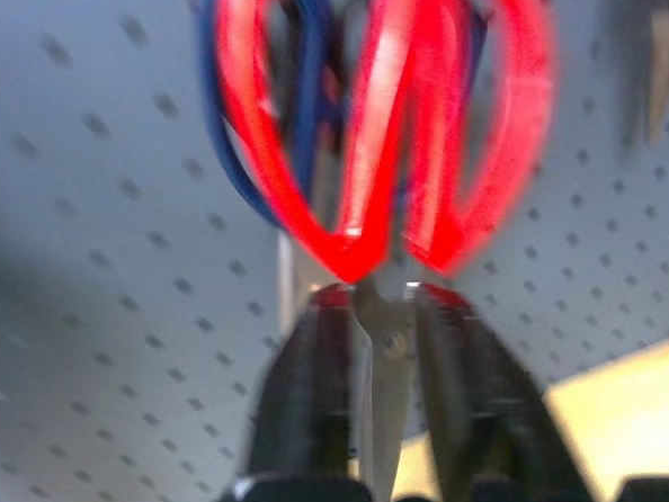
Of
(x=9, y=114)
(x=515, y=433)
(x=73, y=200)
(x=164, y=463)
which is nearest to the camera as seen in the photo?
(x=515, y=433)

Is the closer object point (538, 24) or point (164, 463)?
point (538, 24)

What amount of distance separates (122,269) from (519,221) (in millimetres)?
186

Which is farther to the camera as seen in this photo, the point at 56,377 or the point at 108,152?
the point at 56,377

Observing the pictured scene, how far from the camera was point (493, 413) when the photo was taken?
0.068 meters

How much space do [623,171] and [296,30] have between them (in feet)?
0.582

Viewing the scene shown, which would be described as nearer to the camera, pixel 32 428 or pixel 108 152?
pixel 108 152

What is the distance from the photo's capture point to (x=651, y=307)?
29.0 centimetres

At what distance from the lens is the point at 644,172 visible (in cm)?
22.2

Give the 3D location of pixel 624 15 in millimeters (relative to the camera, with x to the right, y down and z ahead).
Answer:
(115, -94, 174)

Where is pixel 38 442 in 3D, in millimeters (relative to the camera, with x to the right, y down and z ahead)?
(-155, 101, 231)

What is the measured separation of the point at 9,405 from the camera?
21.4 centimetres

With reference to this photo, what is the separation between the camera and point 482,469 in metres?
0.070

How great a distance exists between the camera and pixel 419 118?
0.101m

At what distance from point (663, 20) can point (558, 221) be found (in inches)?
3.72

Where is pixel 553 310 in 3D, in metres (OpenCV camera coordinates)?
(0.133, 0.036, 0.266)

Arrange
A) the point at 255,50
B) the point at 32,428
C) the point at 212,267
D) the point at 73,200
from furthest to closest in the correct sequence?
1. the point at 32,428
2. the point at 212,267
3. the point at 73,200
4. the point at 255,50

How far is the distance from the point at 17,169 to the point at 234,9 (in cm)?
10.5

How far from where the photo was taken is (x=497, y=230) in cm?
22.0

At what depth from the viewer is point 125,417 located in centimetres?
23.4

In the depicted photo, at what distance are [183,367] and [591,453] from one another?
0.249 m

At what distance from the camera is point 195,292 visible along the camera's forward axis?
201 mm
